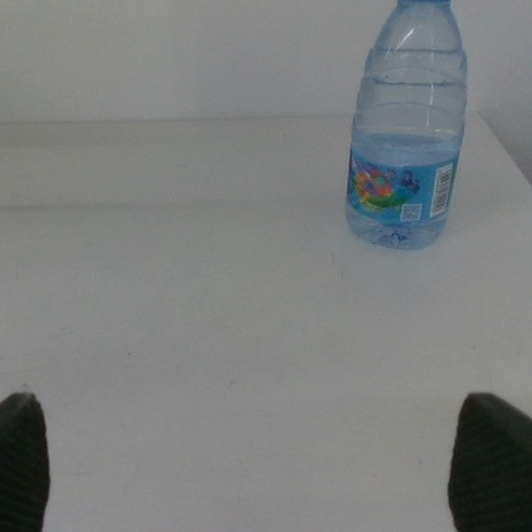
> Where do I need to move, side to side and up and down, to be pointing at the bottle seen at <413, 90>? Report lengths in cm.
11 right / 3 up
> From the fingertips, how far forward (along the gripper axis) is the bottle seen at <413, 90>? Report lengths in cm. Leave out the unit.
29
